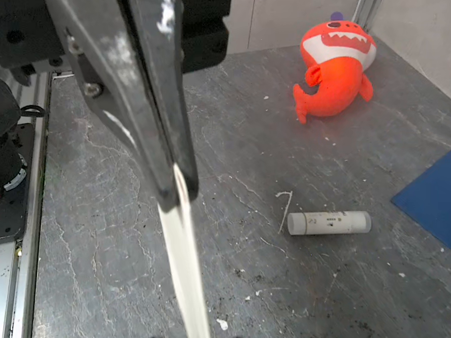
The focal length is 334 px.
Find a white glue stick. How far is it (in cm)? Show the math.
Location: (328, 222)
Edge pixels: (285, 224), (371, 222)
Apparent size = sqrt((371 - 285)**2 + (224 - 222)**2) = 86 px
True size ~ 10.4 cm
Depth = focal length * true size / apparent size = 334 * 10.4 / 86 = 40.4 cm
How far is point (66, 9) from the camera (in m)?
0.10
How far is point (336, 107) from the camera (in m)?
0.54
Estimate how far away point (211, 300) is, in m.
0.36
